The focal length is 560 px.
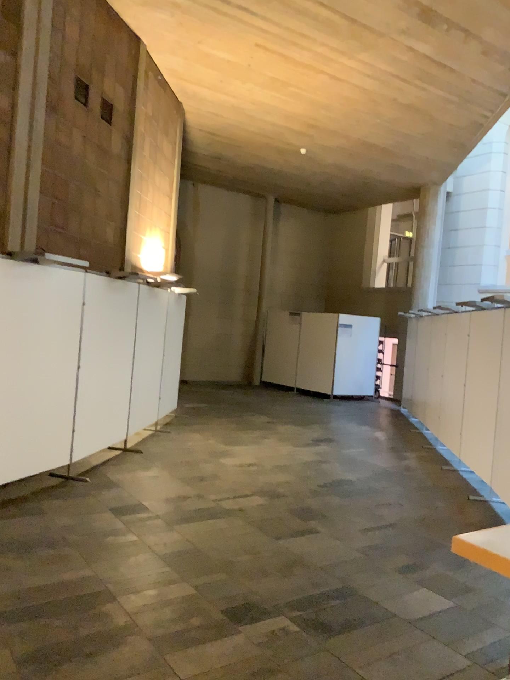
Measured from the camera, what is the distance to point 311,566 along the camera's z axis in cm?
368

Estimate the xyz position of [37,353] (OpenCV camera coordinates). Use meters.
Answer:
(-1.83, 0.18, 4.77)

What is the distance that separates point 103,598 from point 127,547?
2.13 feet

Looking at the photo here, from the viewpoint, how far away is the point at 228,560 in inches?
144

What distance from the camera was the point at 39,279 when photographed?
189 inches

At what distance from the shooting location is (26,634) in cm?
269

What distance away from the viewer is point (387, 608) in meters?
3.22

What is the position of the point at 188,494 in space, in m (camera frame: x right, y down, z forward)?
(-0.56, 1.39, 4.85)

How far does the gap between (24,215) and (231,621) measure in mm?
3667

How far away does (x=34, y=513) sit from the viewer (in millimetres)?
4168

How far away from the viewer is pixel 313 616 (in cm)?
308

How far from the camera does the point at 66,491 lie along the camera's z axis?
4664 millimetres

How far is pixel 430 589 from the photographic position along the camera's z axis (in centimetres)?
347

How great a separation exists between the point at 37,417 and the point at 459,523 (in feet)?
11.9

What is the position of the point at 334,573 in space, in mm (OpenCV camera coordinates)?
(514, 1537, 3598)
